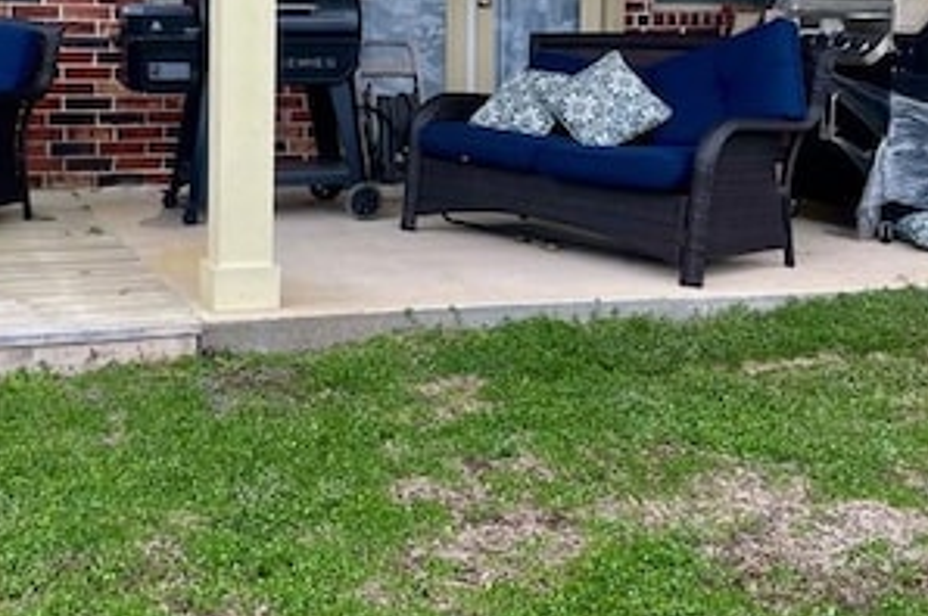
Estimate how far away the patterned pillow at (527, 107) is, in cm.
600.8
